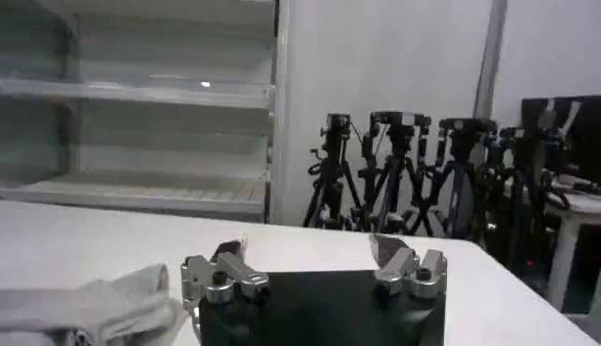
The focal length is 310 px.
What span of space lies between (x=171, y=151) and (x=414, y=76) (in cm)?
127.7

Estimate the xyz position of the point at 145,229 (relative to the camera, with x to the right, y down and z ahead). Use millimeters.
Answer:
(-329, 105, 638)

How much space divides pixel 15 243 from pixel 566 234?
162.1cm

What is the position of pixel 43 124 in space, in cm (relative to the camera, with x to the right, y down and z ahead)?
(-105.5, -22.0, 124.5)

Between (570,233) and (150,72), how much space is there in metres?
1.837

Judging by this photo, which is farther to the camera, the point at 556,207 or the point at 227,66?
the point at 227,66

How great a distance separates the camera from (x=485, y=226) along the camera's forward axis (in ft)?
3.798

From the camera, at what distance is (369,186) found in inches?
48.30

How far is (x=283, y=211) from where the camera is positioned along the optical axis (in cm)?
163.1

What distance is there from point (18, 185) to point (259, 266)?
1.147 m

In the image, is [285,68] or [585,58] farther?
[585,58]

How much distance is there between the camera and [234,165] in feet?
4.731

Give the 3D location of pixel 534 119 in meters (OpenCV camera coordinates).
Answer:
(1.192, -0.305, 1.590)

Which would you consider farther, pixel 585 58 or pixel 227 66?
pixel 585 58

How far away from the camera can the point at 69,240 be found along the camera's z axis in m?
0.564

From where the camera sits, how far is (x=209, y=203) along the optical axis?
3.561 feet

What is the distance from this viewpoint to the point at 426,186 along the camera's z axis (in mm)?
1471

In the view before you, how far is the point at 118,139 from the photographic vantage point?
1.400m

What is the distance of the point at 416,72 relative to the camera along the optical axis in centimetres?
162.8

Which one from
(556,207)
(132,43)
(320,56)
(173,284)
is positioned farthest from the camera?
(320,56)

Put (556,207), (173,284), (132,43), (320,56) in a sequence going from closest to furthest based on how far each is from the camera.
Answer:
1. (173,284)
2. (556,207)
3. (132,43)
4. (320,56)

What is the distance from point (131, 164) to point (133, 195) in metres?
0.389

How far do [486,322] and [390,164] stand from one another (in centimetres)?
89.3
